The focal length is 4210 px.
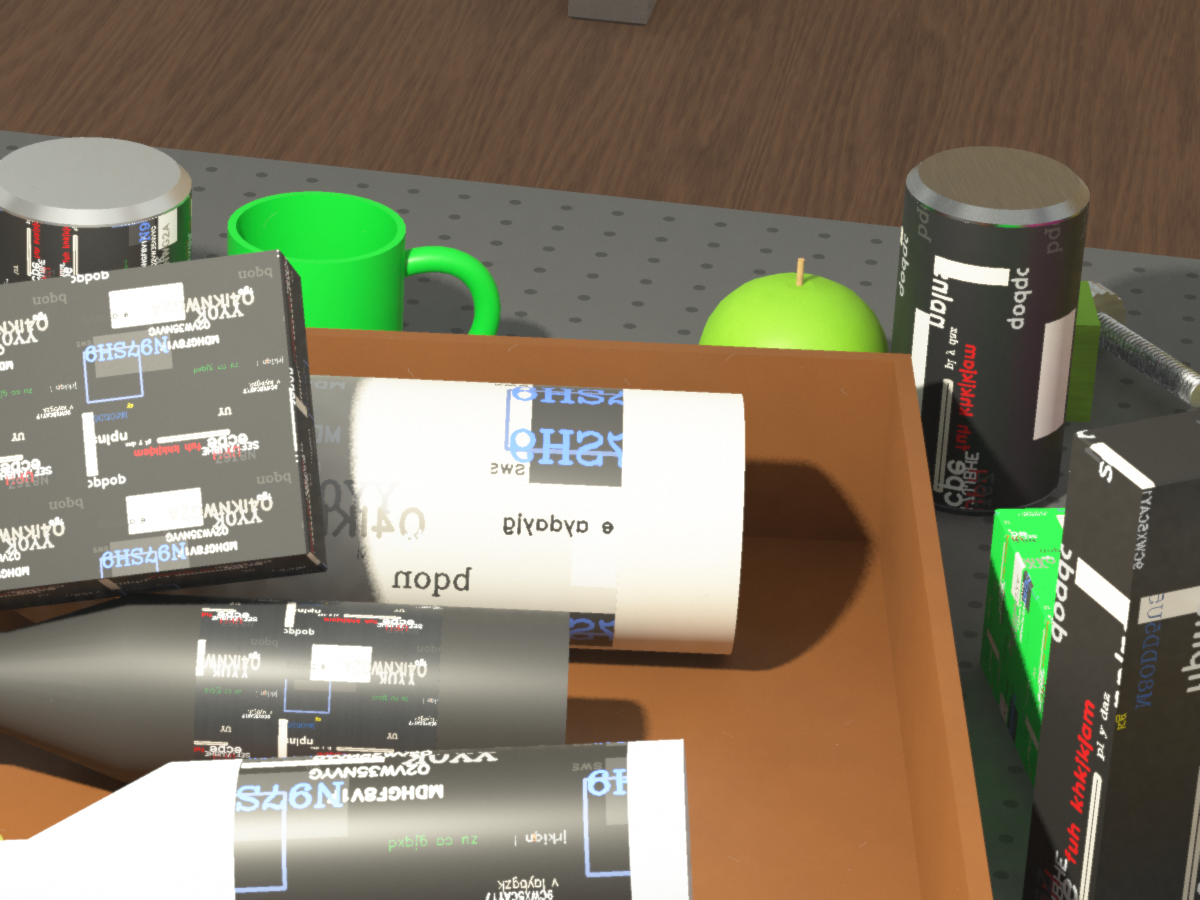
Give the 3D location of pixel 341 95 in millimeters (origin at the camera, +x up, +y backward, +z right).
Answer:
(303, -3603, -221)

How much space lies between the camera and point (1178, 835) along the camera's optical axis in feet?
4.13

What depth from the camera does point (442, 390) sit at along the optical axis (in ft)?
4.60

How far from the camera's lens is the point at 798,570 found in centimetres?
148.7

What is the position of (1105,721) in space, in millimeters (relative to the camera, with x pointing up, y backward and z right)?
(-79, -1231, 148)

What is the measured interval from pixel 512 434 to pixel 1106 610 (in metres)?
0.25

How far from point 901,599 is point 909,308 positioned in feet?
0.48

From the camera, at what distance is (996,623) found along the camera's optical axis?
1.41 m

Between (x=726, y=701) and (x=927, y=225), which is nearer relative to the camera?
(x=726, y=701)

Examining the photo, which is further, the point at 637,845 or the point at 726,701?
the point at 726,701

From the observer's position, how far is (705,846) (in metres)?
1.32

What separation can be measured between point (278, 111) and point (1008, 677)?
223.5 centimetres

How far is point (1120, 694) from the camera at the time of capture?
1223mm

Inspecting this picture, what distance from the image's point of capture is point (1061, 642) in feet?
4.09

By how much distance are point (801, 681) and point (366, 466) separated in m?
0.17

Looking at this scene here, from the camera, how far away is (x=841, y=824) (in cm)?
133.6
